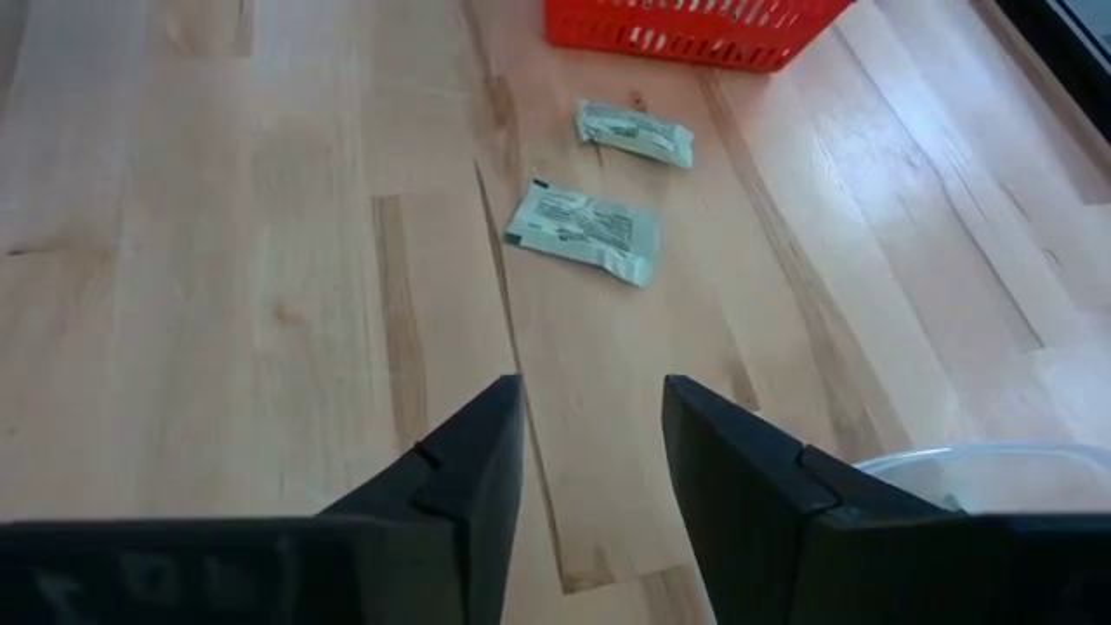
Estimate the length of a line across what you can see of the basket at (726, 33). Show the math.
True span ≈ 12.8 cm
Opposite edges: (547, 35), (816, 35)
Apparent span = 816 - 547 = 269 px
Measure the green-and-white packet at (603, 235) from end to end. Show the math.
True span ≈ 5.9 cm
Opposite edges: (520, 207), (656, 253)
Apparent span = √((656 - 520)² + (253 - 207)²) = 144 px
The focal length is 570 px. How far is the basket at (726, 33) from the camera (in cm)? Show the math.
Depth = focal length · true span / apparent span = 570 · 12.8 / 269 = 27.1 cm
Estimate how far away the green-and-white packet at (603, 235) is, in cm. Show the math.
Depth = focal length · true span / apparent span = 570 · 5.9 / 144 = 23.4 cm
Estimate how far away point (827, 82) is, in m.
0.30
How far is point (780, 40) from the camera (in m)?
0.27
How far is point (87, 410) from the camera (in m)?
0.17
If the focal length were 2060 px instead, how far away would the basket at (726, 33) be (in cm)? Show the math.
Depth = focal length · true span / apparent span = 2060 · 12.8 / 269 = 98.0 cm
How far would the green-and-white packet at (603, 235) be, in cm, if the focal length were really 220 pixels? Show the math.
Depth = focal length · true span / apparent span = 220 · 5.9 / 144 = 9.0 cm
